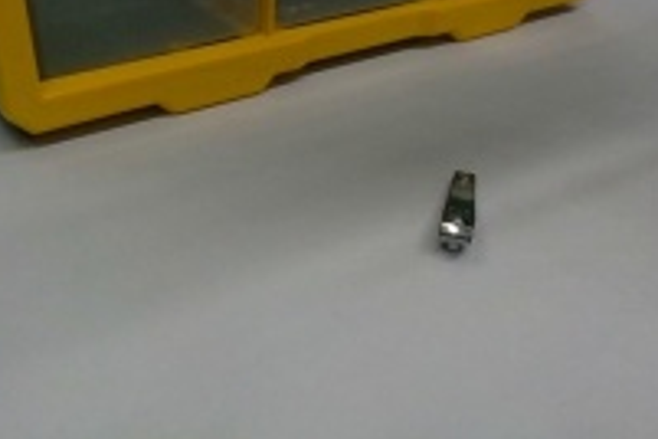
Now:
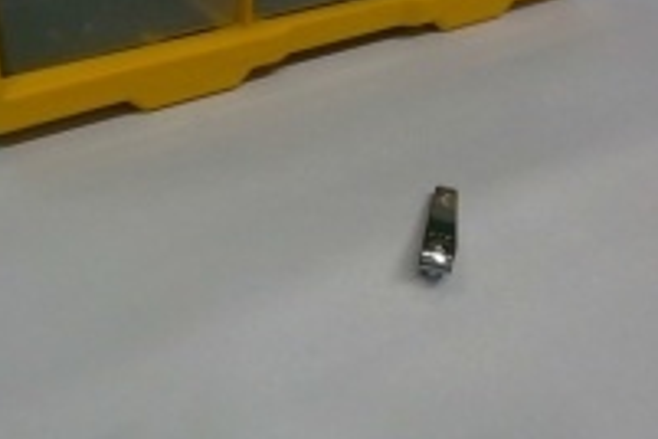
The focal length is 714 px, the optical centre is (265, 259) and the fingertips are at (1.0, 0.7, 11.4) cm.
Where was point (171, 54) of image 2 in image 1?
[198, 59]
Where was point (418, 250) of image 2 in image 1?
[439, 223]
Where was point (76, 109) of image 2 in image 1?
[109, 111]
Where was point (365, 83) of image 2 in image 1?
[384, 87]
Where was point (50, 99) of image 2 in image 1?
[85, 100]
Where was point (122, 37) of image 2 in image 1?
[152, 46]
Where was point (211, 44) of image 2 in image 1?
[235, 49]
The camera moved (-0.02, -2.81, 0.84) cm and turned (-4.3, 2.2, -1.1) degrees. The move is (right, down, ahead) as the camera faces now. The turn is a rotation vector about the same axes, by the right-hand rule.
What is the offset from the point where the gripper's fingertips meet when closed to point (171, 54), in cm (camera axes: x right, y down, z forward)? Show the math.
In image 1: (198, 59)
Lens distortion: small
Corrected for the turn = (198, 59) rotated by (4.3, -2.2, 1.1) degrees = (173, -3)
Disparity in y = -3 - 54 = -57 px
Pixels from centre = -3 - 259 = -262 px
Depth = (focal length · move down - pixels from centre · move ahead) / disparity = (714 · (-2.81) - (-262) · 0.84) / (-57) = (-2006.34 - (-220.08)) / (-57) = -1786.26 / (-57) = 31.3 cm
Right of the camera = (x - centre x) · depth / focal length = (171 - 265) · 31.3 / 714 = -4.1 cm
Down from the camera = (y - centre y) · depth / focal length = (54 - 259) · 31.3 / 714 = -9.0 cm
Offset = (right, down, depth) - fingertips = (-4.1, -9.0, 31.3) - (1.0, 0.7, 11.4) = (-5.1, -9.7, 19.9) cm
Between the fingers? no
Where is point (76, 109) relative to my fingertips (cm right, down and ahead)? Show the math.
In image 1: (109, 111)
Lens distortion: small
Corrected for the turn = (109, 111) rotated by (4.3, -2.2, 1.1) degrees = (80, 49)
Disparity in y = 49 - 109 = -60 px
Pixels from centre = 49 - 259 = -210 px
Depth = (focal length · move down - pixels from centre · move ahead) / disparity = (714 · (-2.81) - (-210) · 0.84) / (-60) = (-2006.34 - (-176.4)) / (-60) = -1829.94 / (-60) = 30.5 cm
Right of the camera = (x - centre x) · depth / focal length = (76 - 265) · 30.5 / 714 = -8.1 cm
Down from the camera = (y - centre y) · depth / focal length = (109 - 259) · 30.5 / 714 = -6.4 cm
Offset = (right, down, depth) - fingertips = (-8.1, -6.4, 30.5) - (1.0, 0.7, 11.4) = (-9.1, -7.1, 19.1) cm
Between the fingers? no
